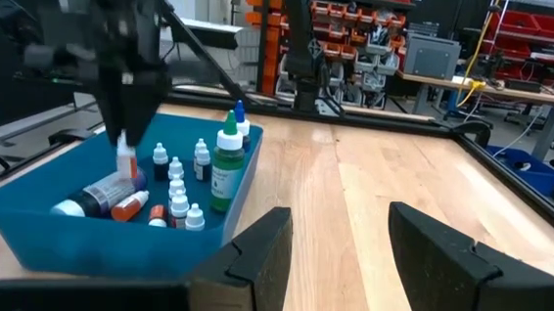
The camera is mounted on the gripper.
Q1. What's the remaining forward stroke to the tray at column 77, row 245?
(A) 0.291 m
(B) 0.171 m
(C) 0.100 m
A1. C

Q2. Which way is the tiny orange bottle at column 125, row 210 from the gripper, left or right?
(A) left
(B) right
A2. A

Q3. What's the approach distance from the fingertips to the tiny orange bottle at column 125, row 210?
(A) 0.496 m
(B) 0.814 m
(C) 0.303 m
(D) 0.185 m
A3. D

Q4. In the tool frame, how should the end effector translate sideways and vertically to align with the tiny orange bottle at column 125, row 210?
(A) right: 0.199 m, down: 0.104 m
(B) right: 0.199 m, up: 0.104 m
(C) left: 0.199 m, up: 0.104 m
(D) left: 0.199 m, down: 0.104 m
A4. D

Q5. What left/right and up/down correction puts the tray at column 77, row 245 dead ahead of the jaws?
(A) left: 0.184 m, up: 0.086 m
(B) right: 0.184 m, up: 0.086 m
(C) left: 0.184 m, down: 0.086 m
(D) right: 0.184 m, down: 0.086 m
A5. C

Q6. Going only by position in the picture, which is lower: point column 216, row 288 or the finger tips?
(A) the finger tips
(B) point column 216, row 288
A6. B

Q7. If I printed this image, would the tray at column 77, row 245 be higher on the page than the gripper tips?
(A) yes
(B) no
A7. B

